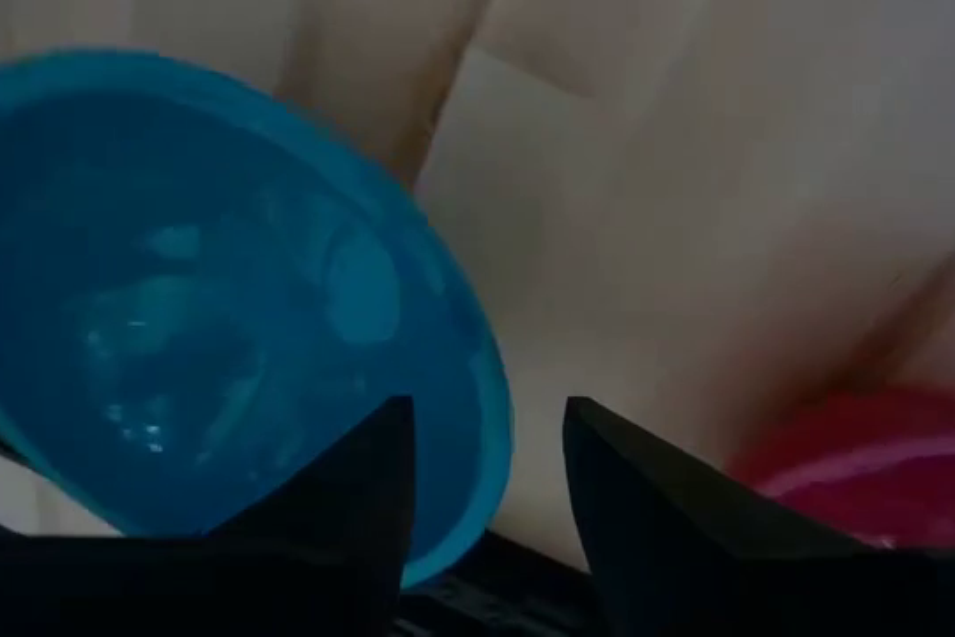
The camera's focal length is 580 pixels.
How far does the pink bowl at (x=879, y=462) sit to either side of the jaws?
From here, 8.4 centimetres to the right.

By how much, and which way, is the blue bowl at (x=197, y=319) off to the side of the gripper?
8.4 centimetres to the left to line up with the blue bowl at (x=197, y=319).

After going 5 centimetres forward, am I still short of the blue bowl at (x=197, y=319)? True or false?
true

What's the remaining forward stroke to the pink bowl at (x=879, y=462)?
Around 0.6 centimetres forward.

